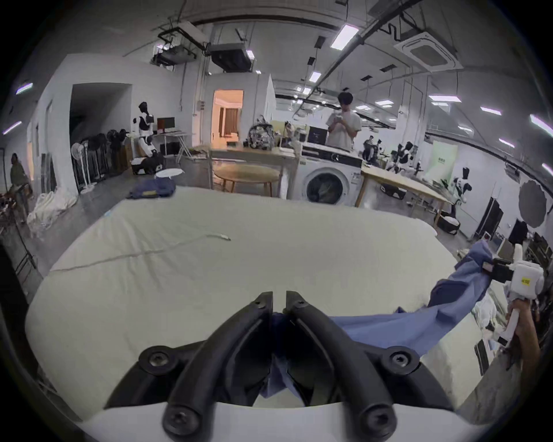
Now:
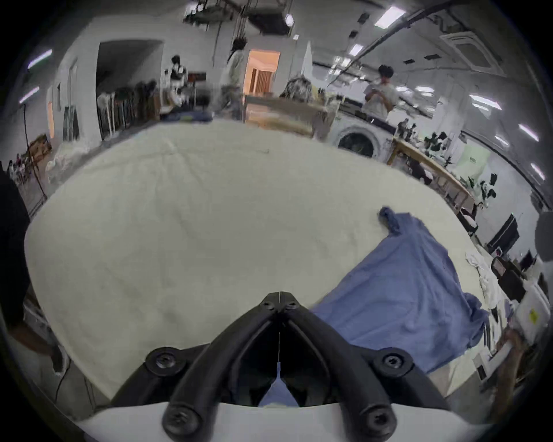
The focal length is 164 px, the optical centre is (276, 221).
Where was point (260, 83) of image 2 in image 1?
[228, 121]
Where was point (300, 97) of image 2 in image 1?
[263, 145]
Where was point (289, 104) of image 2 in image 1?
[253, 153]
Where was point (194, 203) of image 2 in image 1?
[165, 324]
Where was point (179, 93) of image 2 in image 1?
[149, 143]
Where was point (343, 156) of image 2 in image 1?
[309, 215]
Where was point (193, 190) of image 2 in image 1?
[161, 307]
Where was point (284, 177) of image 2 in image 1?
[246, 273]
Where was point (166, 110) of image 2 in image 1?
[137, 161]
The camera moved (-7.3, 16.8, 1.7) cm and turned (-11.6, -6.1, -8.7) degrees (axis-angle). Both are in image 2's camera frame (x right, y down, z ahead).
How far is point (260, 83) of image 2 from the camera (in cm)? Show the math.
In image 1: (228, 121)
Lens distortion: too large to triangulate
Depth by eye ≈ 478.2 cm
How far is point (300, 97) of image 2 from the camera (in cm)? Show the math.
In image 1: (263, 145)
Lens distortion: too large to triangulate
Depth by eye ≈ 123.6 cm
